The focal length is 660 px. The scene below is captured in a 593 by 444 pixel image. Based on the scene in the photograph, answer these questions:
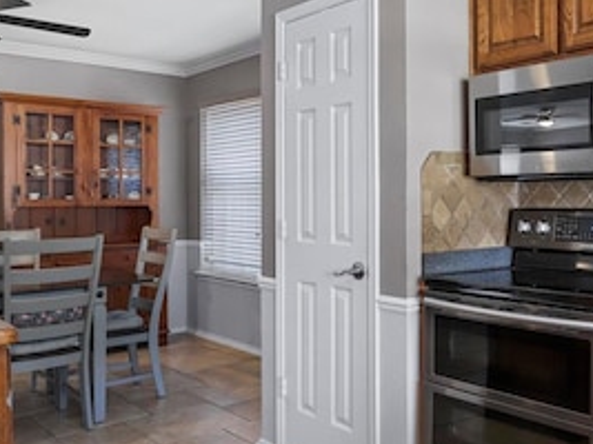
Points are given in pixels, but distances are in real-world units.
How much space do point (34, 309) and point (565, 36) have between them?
2705mm

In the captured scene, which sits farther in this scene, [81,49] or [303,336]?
[81,49]

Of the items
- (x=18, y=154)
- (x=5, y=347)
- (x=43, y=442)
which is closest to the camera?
(x=5, y=347)

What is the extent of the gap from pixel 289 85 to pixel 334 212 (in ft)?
2.12

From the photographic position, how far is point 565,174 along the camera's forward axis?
7.13ft

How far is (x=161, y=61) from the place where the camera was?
5900 millimetres

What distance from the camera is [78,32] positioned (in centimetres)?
395

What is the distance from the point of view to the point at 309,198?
9.52 ft

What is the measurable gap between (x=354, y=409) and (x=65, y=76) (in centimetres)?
404

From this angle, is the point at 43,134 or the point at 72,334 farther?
the point at 43,134

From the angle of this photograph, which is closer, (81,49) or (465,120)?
(465,120)

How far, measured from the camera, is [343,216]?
8.95 feet

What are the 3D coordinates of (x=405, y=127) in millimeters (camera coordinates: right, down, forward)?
(410, -352, 2407)

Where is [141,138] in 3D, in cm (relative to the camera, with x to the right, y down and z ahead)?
(-123, -70, 570)

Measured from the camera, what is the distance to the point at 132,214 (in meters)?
5.83

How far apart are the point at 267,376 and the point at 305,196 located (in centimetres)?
90

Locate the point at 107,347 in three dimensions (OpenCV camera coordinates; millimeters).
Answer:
(-1011, 688, 3957)

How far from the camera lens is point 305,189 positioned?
2.93 metres

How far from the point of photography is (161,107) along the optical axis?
5741 millimetres

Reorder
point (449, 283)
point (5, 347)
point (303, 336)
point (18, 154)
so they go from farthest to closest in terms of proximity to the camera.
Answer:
point (18, 154)
point (303, 336)
point (449, 283)
point (5, 347)

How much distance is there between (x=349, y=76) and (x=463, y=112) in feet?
1.58

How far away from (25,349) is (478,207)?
7.63 ft

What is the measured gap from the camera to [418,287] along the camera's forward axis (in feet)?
7.97
